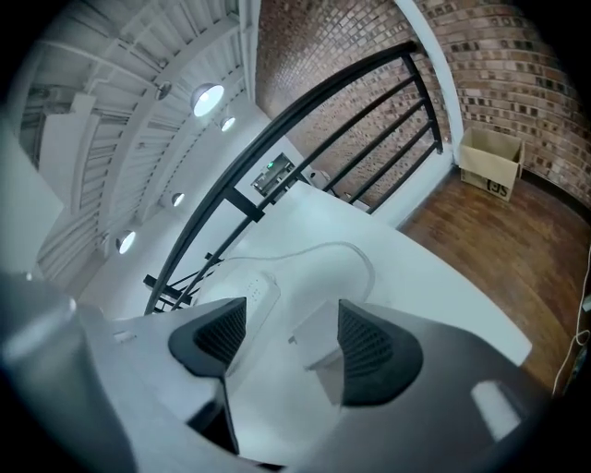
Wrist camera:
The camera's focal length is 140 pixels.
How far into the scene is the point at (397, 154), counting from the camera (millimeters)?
681 millimeters
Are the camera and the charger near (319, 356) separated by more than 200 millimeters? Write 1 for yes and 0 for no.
0
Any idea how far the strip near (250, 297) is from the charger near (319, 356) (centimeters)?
17.4 centimeters
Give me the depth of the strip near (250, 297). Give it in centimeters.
25.3 centimeters
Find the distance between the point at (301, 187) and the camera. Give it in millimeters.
440 millimeters
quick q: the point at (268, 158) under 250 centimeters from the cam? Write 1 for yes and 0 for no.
0
